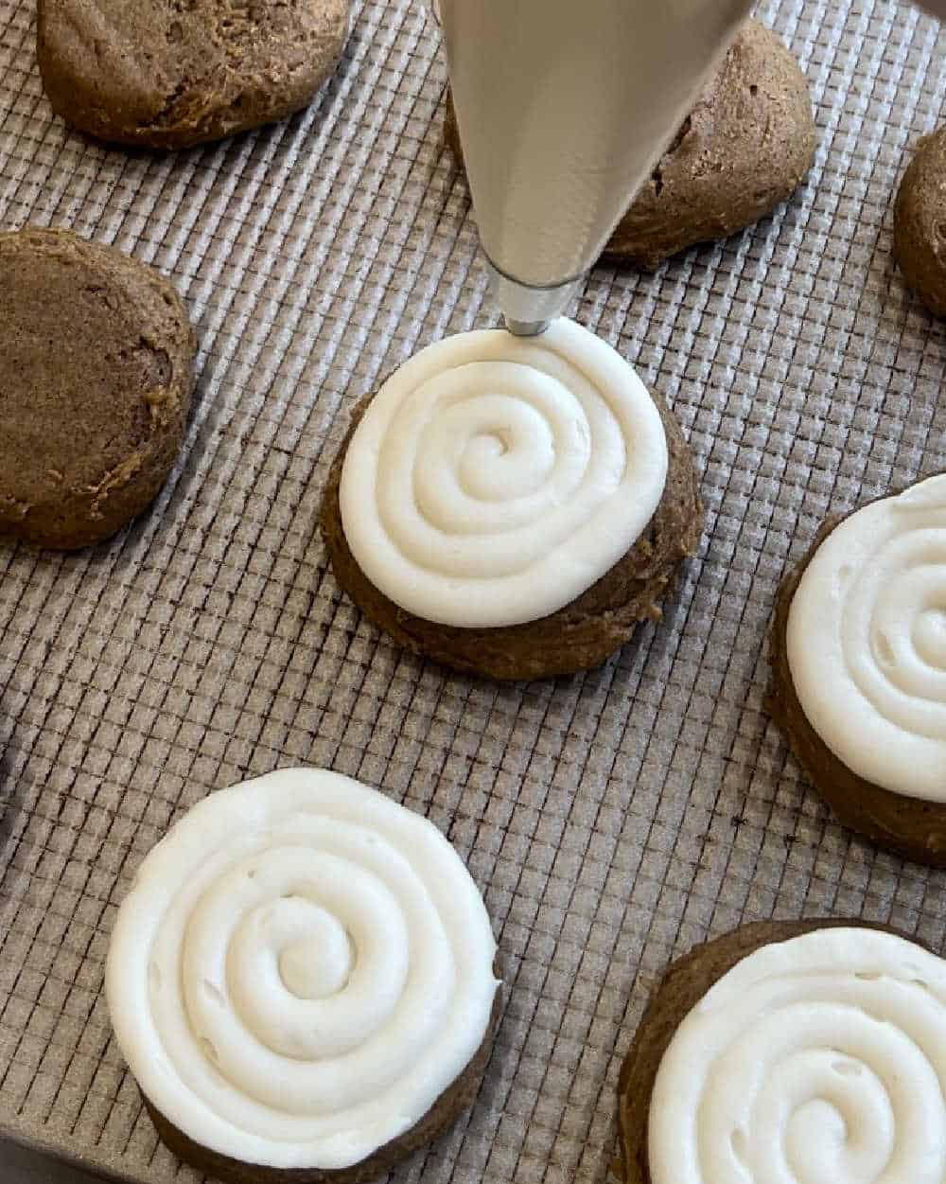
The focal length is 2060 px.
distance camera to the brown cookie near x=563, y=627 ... 353 millimetres
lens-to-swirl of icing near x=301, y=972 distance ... 330 millimetres
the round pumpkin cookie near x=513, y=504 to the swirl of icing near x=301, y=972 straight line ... 85 millimetres
